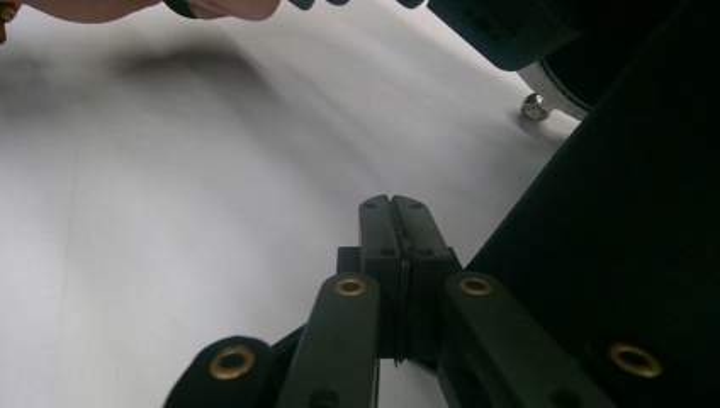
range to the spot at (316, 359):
5 centimeters.
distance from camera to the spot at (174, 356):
10 centimeters.
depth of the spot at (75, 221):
12 centimeters.
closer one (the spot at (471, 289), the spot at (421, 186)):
The spot at (471, 289).
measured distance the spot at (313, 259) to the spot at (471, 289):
6 centimeters.
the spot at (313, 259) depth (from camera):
12 centimeters.
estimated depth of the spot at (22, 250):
12 centimeters.
